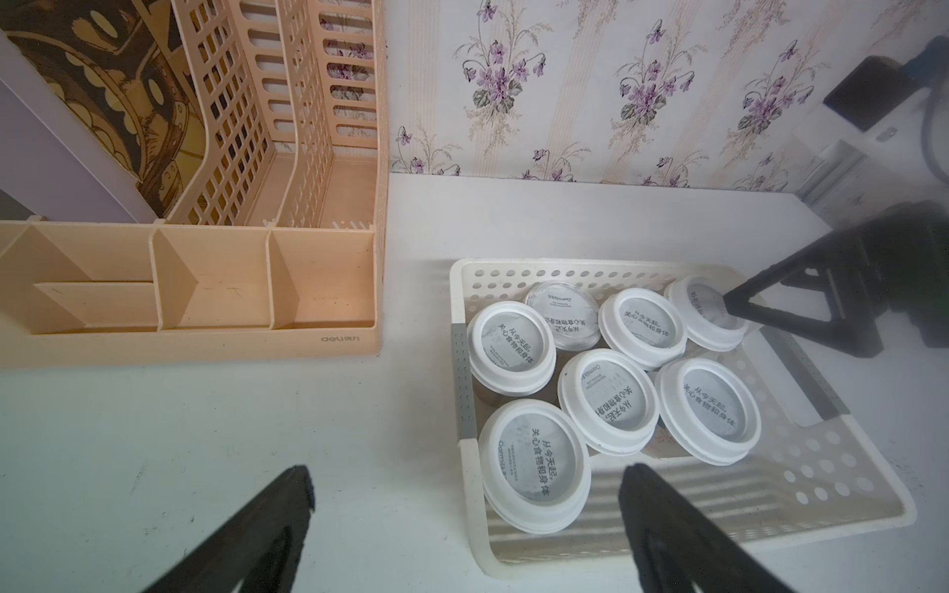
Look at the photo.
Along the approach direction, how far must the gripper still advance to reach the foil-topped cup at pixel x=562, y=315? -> Approx. 19.7 centimeters
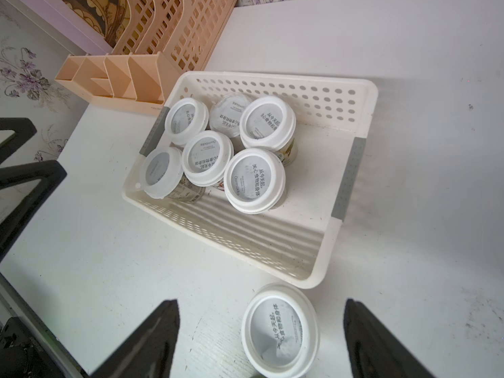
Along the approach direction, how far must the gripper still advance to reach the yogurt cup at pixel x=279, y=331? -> Approx. 7.1 centimeters
